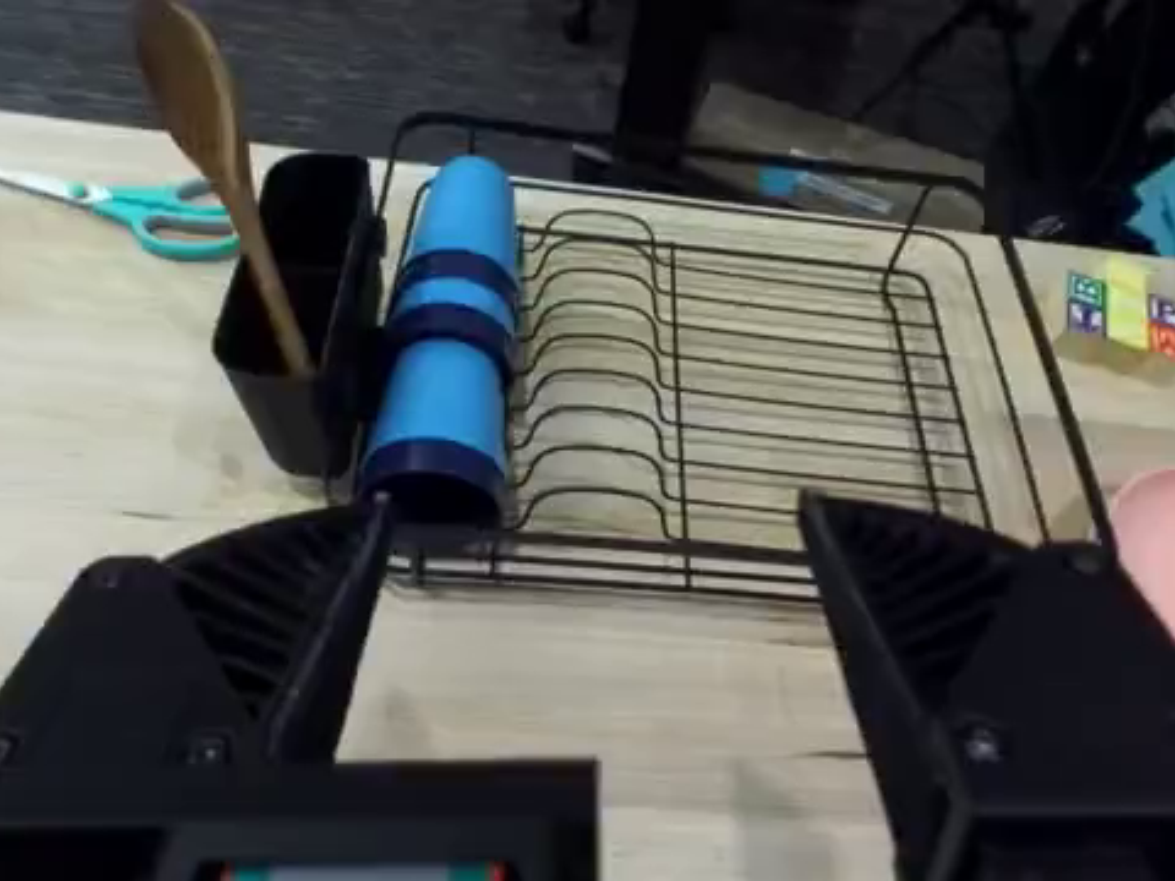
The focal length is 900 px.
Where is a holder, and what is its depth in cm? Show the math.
Pixel: (324, 231)
Opposite edges: (292, 472), (302, 154)
Span in pixels = sqrt((302 - 292)^2 + (472 - 154)^2) = 318 px
Physical span: about 17.5 cm
Depth = focal length * physical span / span in pixels = 900 * 17.5 / 318 = 49.5 cm
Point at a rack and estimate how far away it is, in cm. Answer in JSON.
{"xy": [750, 370], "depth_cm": 61.7}
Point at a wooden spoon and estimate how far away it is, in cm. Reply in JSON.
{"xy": [189, 86], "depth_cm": 41.8}
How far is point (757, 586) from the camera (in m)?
0.53
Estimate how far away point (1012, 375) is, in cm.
64.5
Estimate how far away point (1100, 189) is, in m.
2.05
